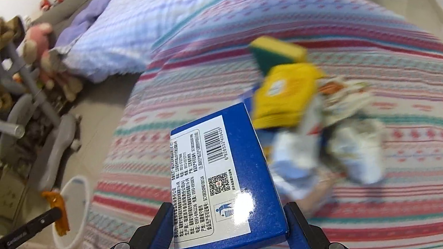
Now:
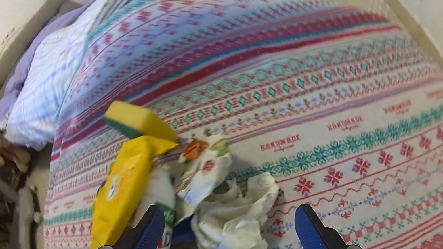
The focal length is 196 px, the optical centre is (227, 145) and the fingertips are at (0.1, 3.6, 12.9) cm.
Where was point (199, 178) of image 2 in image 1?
[354, 96]
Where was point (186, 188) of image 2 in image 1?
[336, 104]
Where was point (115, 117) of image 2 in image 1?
[266, 46]
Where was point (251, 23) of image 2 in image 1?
[370, 23]
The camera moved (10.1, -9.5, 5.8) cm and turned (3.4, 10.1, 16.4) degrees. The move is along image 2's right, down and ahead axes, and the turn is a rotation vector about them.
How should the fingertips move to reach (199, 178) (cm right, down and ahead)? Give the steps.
Same point in image 1: (354, 96)
Lens distortion: too large to triangulate
Depth by eye ≈ 14.8 cm
Right of the camera = (x - centre x) * depth / focal length = (199 - 227) * 14.8 / 196 = -2.1 cm
Down from the camera = (y - centre y) * depth / focal length = (178 - 145) * 14.8 / 196 = 2.5 cm
From the fingertips = (right, down, depth) - fingertips = (-2.1, 2.5, 14.8) - (0.1, 3.6, 12.9) = (-2.2, -1.1, 1.9) cm
Between the fingers? no
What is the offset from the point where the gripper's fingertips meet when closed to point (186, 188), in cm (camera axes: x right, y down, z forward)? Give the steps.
Same point in image 1: (336, 104)
Lens distortion: too large to triangulate
Depth by eye ≈ 15.2 cm
Right of the camera = (x - centre x) * depth / focal length = (186 - 227) * 15.2 / 196 = -3.2 cm
Down from the camera = (y - centre y) * depth / focal length = (188 - 145) * 15.2 / 196 = 3.3 cm
From the fingertips = (right, down, depth) - fingertips = (-3.2, 3.3, 15.2) - (0.1, 3.6, 12.9) = (-3.3, -0.3, 2.3) cm
Between the fingers? no
